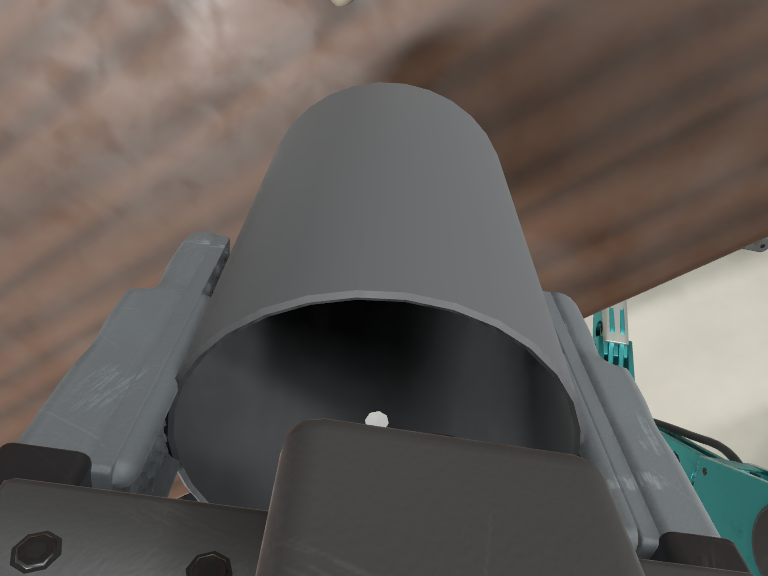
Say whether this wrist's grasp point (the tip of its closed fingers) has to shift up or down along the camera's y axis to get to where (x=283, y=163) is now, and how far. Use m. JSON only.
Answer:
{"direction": "up", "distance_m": 0.037}

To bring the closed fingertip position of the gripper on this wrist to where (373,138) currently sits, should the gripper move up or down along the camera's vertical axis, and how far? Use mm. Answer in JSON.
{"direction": "up", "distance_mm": 41}

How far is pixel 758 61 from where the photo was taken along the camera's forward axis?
0.234 metres

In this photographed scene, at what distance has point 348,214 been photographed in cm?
11.2

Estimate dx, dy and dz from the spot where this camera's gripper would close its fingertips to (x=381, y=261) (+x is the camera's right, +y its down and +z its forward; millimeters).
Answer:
(1, -10, -60)

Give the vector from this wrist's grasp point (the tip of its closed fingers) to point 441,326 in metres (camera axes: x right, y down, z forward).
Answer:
(0.021, 0.008, 0.040)

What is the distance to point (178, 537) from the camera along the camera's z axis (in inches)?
2.59

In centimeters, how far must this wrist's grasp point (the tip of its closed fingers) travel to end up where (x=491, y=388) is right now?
3.8

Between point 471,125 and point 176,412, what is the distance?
0.116 metres

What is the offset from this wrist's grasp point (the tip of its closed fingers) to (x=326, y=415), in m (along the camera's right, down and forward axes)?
(-0.015, 0.031, 0.011)

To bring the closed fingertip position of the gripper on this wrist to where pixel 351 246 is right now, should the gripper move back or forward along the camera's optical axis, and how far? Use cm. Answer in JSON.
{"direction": "back", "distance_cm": 5.6}

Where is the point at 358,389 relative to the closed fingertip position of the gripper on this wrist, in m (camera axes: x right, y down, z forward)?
(-0.006, 0.026, 0.023)

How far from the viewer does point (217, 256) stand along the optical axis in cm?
13.8

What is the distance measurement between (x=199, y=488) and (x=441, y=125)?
4.20 inches

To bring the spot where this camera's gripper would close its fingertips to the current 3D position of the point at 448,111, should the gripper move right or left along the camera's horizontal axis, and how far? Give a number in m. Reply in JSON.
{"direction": "right", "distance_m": 0.020}

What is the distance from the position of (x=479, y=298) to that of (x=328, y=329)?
0.108 m

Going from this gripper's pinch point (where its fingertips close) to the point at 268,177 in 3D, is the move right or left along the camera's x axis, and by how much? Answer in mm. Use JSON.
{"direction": "left", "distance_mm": 29}

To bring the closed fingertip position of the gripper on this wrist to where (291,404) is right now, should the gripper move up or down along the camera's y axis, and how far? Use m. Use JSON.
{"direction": "down", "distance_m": 0.027}

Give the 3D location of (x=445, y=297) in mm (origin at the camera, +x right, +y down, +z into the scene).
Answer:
(10, 1, 92)

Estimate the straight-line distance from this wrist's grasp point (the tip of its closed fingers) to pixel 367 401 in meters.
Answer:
0.035
